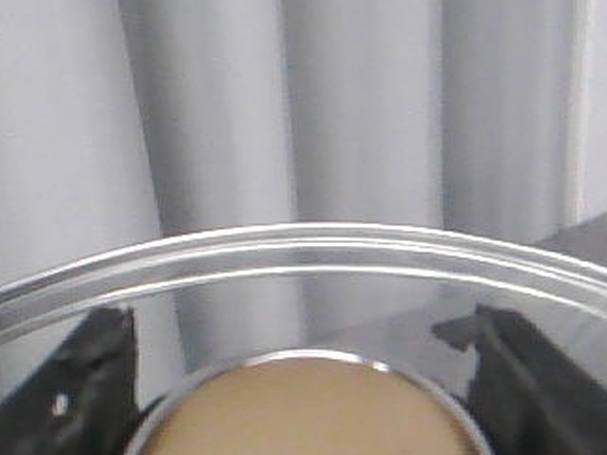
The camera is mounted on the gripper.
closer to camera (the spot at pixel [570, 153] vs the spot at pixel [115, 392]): The spot at pixel [115, 392].
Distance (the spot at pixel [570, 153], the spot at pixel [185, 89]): 0.358 m.
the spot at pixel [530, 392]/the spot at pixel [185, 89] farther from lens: The spot at pixel [185, 89].
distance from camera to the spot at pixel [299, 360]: 0.108 m.
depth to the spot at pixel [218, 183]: 0.563 m.
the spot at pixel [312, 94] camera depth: 0.590 m.
